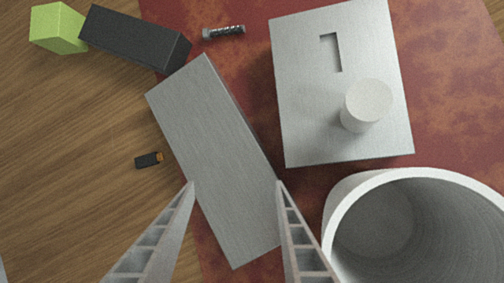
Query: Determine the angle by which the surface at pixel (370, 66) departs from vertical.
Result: 90 deg
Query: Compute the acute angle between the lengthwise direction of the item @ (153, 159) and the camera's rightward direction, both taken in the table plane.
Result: 14 deg
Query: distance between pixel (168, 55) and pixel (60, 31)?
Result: 127 millimetres
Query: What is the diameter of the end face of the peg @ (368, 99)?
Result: 25 millimetres
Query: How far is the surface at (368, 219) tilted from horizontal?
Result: 0 deg
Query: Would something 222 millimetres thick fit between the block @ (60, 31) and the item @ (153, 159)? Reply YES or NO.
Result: NO
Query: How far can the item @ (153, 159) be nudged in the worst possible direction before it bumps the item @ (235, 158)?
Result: 21 millimetres
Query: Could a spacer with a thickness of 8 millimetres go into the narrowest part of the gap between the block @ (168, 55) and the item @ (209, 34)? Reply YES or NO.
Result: YES
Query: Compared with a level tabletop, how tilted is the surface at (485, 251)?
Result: 90 deg
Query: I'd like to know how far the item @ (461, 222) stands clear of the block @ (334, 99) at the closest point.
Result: 9 millimetres
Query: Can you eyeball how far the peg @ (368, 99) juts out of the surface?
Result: 48 millimetres
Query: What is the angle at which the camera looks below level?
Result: 75 deg
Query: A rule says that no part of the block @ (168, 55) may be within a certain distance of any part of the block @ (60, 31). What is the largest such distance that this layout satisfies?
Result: 14 millimetres
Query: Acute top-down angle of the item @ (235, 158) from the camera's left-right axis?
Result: 60 deg
